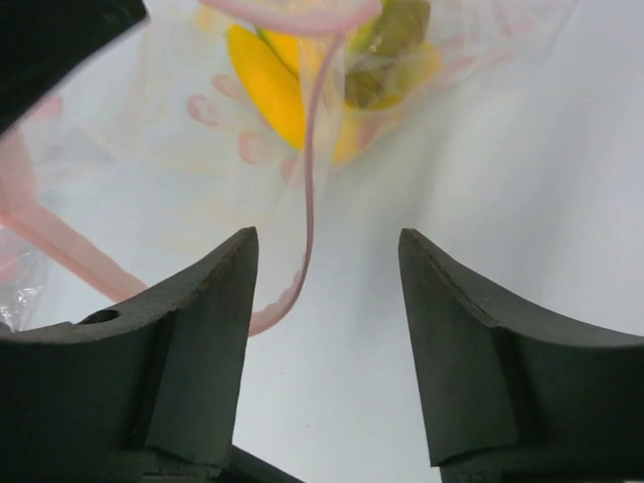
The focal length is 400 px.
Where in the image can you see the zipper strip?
[309,176]

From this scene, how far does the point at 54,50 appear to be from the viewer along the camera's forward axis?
0.387 ft

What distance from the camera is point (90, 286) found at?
0.376m

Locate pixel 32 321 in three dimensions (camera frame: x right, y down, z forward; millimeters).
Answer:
(-285, 100, 391)

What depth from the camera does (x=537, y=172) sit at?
288 mm

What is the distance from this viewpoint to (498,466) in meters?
0.071

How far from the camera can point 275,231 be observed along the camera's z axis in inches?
12.64

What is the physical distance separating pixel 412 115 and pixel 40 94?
24.3cm

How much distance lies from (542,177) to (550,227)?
0.037 m

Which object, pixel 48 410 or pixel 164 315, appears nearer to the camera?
pixel 48 410

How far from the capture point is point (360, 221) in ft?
1.020

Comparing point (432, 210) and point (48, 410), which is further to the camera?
point (432, 210)

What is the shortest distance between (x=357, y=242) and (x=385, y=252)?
0.075 feet

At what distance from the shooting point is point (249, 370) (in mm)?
311

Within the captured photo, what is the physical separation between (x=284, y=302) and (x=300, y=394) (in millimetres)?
70

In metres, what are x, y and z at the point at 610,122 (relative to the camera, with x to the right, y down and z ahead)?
(0.199, -0.068, 0.281)

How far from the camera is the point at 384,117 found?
0.304 metres
